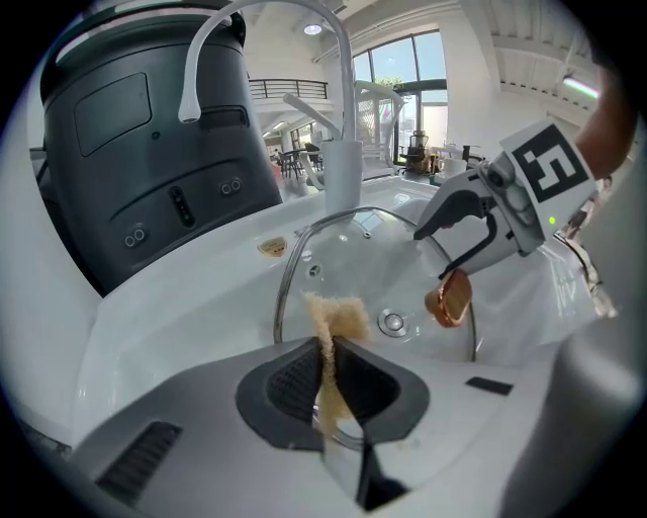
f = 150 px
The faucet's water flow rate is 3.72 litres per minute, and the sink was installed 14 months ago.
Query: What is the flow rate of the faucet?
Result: 3.72 litres per minute
Query: The spot at pixel [353, 323] is how far from the camera? Answer in centimeters. Round it.
Result: 11 centimetres.
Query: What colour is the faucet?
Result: The faucet is white.
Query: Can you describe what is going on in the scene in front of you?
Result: I am over a white sink with a curved white faucet, and my jaws are holding a tan, fuzzy piece of material above a clear glass lid. Another gripper with a black and white square marker on it is holding the lid by its copper-coloured knob. Behind the sink there is a large dark grey machine body and a bright room with tall windows.
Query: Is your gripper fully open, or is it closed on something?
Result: It is closed on a tan, fuzzy piece of material.
Query: How far does the sponge at [333, 322] lie from the point of view of this shot? Answer in centimeters. Round it.
Result: 11 centimetres.
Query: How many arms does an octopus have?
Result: An octopus has eight arms.
